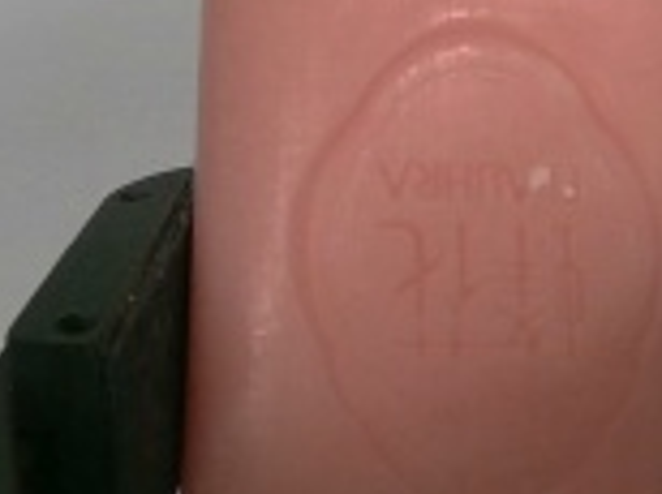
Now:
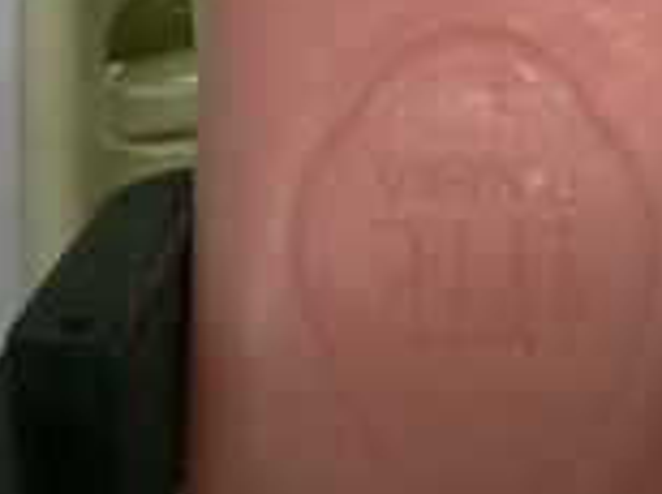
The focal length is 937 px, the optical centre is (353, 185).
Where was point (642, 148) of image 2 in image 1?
moved
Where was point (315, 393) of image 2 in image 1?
moved
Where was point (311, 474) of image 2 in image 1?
moved
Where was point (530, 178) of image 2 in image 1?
moved
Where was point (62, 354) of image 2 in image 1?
on the gripper
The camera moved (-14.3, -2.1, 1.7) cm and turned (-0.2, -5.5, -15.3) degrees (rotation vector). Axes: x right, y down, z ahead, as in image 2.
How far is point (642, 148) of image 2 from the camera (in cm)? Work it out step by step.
In image 1: it moved, so can't triangulate
Depth ≈ 8.4 cm
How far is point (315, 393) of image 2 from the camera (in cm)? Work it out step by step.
In image 1: it moved, so can't triangulate
Depth ≈ 7.9 cm
